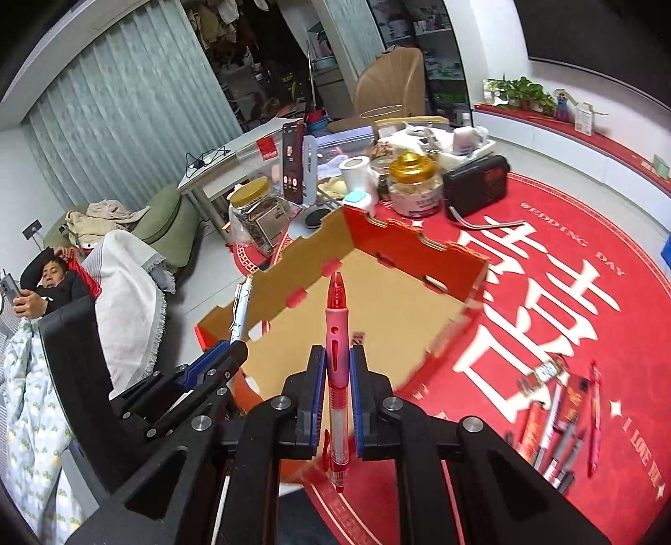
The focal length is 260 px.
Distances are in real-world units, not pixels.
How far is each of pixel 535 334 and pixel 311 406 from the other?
0.987 feet

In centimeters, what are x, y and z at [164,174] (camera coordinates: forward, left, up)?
(167.8, 147.8, 95.5)

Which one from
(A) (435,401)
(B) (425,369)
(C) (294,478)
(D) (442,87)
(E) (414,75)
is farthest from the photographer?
(D) (442,87)

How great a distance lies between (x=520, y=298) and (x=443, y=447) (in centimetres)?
30.8

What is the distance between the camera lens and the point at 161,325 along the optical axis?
91.4 centimetres

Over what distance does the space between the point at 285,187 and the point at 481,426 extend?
522 mm

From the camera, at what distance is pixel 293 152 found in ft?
1.420

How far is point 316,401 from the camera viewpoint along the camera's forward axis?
0.080 m

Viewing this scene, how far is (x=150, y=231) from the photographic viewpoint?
1.169 meters

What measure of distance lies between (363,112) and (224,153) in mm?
857

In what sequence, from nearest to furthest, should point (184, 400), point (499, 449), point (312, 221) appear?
point (499, 449), point (184, 400), point (312, 221)

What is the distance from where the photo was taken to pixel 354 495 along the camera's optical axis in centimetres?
20.0

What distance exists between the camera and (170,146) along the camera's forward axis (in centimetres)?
156.6

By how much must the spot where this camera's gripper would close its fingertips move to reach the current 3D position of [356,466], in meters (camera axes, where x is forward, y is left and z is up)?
(0.093, -0.017, -0.151)

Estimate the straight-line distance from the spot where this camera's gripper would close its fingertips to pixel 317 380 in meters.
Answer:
0.038

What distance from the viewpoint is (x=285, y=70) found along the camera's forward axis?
9.148ft

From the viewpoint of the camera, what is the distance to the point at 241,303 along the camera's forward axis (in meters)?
0.213

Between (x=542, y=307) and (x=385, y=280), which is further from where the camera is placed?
(x=385, y=280)

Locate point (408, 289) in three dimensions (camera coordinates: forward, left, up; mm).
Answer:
(353, -98, -4)

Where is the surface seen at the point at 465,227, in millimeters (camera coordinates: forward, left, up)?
(401, -219, 102)

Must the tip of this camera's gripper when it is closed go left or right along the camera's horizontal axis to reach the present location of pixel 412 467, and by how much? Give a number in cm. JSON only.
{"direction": "right", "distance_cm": 1.7}

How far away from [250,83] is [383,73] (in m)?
2.955

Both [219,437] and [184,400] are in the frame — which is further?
[184,400]

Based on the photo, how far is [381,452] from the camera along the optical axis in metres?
0.063

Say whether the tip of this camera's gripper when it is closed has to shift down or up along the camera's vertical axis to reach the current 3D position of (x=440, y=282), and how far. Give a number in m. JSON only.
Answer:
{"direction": "up", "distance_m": 0.042}

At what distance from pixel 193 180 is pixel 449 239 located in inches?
49.54

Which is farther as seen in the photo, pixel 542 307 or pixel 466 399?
pixel 542 307
